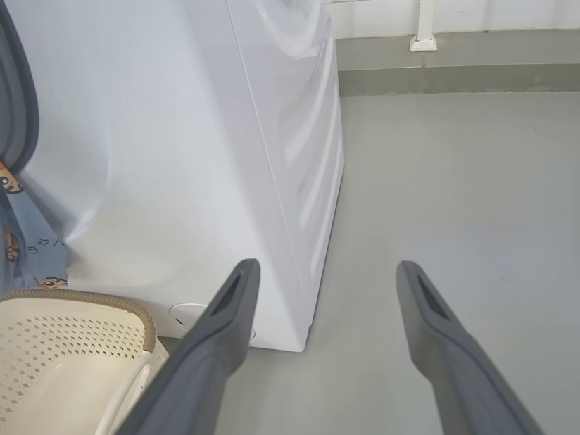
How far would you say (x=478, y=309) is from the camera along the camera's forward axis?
442 millimetres

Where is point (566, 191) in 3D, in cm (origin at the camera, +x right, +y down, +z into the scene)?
(48.2, -4.4, 55.2)

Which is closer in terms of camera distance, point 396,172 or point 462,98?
point 396,172

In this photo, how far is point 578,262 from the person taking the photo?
1.497 feet

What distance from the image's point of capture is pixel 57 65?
0.745ft

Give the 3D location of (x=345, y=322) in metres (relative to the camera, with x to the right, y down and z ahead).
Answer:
(0.079, 0.145, 0.472)

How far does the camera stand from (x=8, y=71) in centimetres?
23.7

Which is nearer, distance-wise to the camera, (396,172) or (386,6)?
(396,172)

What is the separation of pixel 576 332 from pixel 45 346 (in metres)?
0.713

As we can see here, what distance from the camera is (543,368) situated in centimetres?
37.3

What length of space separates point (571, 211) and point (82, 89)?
669 millimetres

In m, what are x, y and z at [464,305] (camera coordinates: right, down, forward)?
(0.238, 0.121, 0.449)

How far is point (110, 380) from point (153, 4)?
496mm

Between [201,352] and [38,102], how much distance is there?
0.274 meters

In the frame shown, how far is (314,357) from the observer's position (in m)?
0.446

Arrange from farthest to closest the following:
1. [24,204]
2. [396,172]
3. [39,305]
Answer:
[396,172], [39,305], [24,204]

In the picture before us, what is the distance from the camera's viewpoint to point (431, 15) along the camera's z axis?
800 mm

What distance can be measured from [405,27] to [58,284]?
0.986 metres

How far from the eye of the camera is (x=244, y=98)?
0.240 metres

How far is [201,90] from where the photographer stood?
19.6 cm

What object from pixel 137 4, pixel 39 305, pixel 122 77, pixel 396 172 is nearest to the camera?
pixel 137 4

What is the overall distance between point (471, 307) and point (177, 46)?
456 mm

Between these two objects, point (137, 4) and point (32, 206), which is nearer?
point (137, 4)
